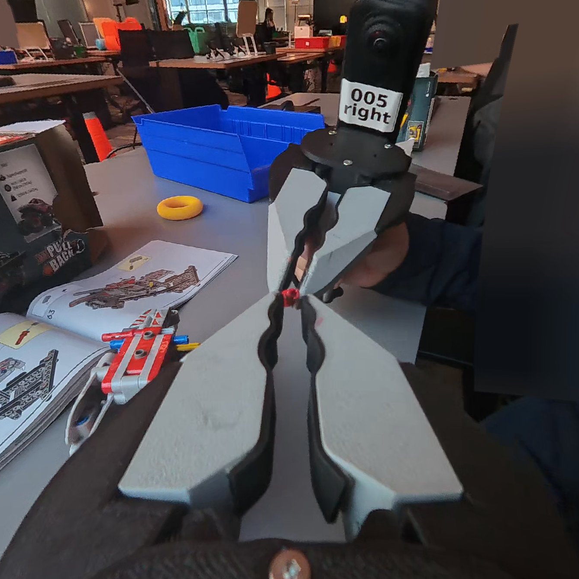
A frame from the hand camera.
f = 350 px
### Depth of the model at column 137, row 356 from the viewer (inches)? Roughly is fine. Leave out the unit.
7

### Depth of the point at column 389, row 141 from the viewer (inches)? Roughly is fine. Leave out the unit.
10

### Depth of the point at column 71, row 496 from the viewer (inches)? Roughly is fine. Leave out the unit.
2

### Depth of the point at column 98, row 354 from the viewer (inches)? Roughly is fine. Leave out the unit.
11

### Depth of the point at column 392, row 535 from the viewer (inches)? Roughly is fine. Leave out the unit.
2

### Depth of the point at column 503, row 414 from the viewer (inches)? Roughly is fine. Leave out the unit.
11

